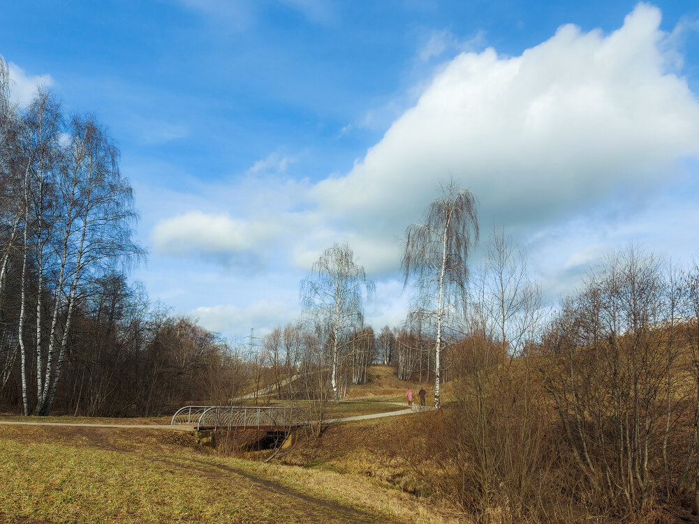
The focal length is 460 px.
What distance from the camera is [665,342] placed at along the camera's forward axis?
11259mm

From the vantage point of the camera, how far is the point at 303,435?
72.9 feet

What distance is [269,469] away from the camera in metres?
14.5

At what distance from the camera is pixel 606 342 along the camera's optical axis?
11.6 m

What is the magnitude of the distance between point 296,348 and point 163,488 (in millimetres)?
19077

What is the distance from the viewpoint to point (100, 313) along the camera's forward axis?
28.3 m

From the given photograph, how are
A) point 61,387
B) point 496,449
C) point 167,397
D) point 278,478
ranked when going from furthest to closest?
point 167,397, point 61,387, point 278,478, point 496,449

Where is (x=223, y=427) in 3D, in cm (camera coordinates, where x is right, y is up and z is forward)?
(-531, -701, 1998)

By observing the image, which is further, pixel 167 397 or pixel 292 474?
pixel 167 397

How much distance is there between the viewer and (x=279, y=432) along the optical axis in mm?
22716

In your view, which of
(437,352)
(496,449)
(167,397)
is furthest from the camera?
(167,397)

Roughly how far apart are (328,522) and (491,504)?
4.35 meters

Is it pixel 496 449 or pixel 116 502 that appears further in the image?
pixel 496 449

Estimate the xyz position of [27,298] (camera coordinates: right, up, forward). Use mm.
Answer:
(-14077, -1600, 21180)

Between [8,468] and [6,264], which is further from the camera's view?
[6,264]

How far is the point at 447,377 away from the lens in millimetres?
13098

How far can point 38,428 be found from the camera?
16.0 metres

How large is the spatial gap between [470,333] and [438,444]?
19.4ft

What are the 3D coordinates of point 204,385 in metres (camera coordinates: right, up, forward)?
(-9.90, -8.49, 32.45)

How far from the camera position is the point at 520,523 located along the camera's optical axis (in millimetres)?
9841

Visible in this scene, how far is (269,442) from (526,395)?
16.3 m

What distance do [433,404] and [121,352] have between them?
64.2ft

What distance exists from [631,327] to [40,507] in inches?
500
